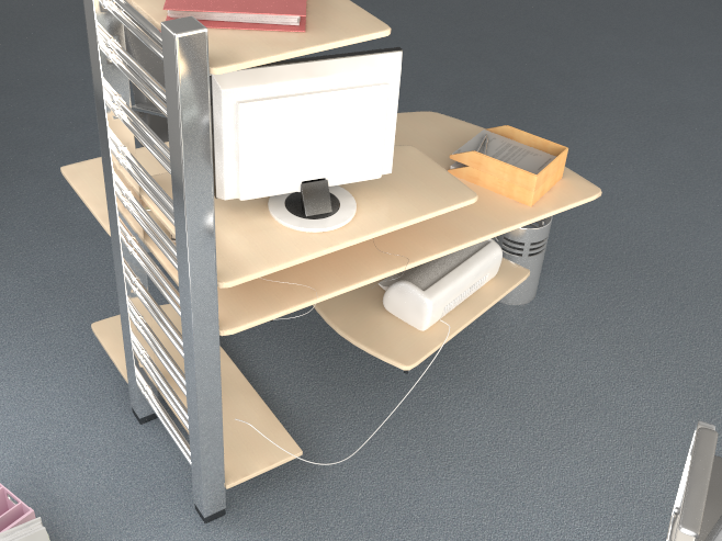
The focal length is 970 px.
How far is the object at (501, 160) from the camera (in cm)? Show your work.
Edge pixels: (463, 145), (558, 181)
Actual size ~ 33.2 cm
Size in the image = sqrt((558 - 463)**2 + (181 - 145)**2) = 102 px
Distance = focal length * actual size / size in the image = 970 * 33.2 / 102 = 315.7 cm
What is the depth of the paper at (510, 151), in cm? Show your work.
Edge pixels: (454, 153), (555, 156)
Actual size ~ 33.1 cm
Size in the image = sqrt((555 - 454)**2 + (156 - 153)**2) = 101 px
Distance = focal length * actual size / size in the image = 970 * 33.1 / 101 = 317.9 cm
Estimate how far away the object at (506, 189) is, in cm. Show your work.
Edge pixels: (450, 172), (562, 174)
Actual size ~ 36.8 cm
Size in the image = sqrt((562 - 450)**2 + (174 - 172)**2) = 112 px
Distance = focal length * actual size / size in the image = 970 * 36.8 / 112 = 318.7 cm
